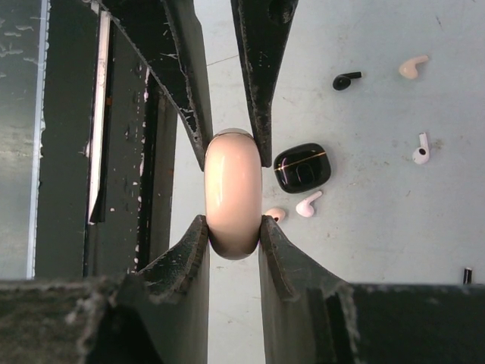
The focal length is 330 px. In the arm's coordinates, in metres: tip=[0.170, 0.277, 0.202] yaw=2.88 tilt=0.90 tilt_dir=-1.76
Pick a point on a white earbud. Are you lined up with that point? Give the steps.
White earbud: at (422, 152)
Where the gripper would land if it went straight down: (235, 221)
Offset right in the picture ≈ 0.165 m
Offset up in the picture ≈ 0.049 m
Picture right, in the arm's axes = (cos(yaw), sin(yaw)) = (cos(2.88), sin(2.88)) = (-0.966, 0.259)
Picture up, in the arm's axes = (-sin(yaw), cos(yaw)) = (-0.259, -0.966)
Move = offset right × picture right + offset up × picture up = 0.165 × (-0.966, 0.259) + 0.049 × (-0.259, -0.966) = (-0.172, -0.005) m
Target = tip + move = (0.170, 0.277) + (-0.172, -0.005) = (-0.002, 0.272) m
Distance to move = √((-0.172)² + (-0.005)²) = 0.172 m
Lined up (within 0.02 m)? 0.172 ≥ 0.02, so no
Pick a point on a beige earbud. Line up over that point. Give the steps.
Beige earbud: at (409, 66)
Where the gripper would land if it went straight down: (235, 221)
Offset right in the picture ≈ 0.152 m
Offset up in the picture ≈ 0.133 m
Picture right, in the arm's axes = (cos(yaw), sin(yaw)) = (cos(2.88), sin(2.88)) = (-0.966, 0.259)
Picture up, in the arm's axes = (-sin(yaw), cos(yaw)) = (-0.259, -0.966)
Move = offset right × picture right + offset up × picture up = 0.152 × (-0.966, 0.259) + 0.133 × (-0.259, -0.966) = (-0.181, -0.089) m
Target = tip + move = (0.170, 0.277) + (-0.181, -0.089) = (-0.011, 0.188) m
Distance to move = √((-0.181)² + (-0.089)²) = 0.202 m
Lined up to begin with (within 0.02 m)? 0.202 ≥ 0.02, so no
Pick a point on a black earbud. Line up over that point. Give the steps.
Black earbud: at (342, 80)
Where the gripper would land if it went straight down: (235, 221)
Offset right in the picture ≈ 0.089 m
Offset up in the picture ≈ 0.123 m
Picture right, in the arm's axes = (cos(yaw), sin(yaw)) = (cos(2.88), sin(2.88)) = (-0.966, 0.259)
Picture up, in the arm's axes = (-sin(yaw), cos(yaw)) = (-0.259, -0.966)
Move = offset right × picture right + offset up × picture up = 0.089 × (-0.966, 0.259) + 0.123 × (-0.259, -0.966) = (-0.118, -0.096) m
Target = tip + move = (0.170, 0.277) + (-0.118, -0.096) = (0.052, 0.181) m
Distance to move = √((-0.118)² + (-0.096)²) = 0.152 m
Lined up to begin with (within 0.02 m)? 0.152 ≥ 0.02, so no
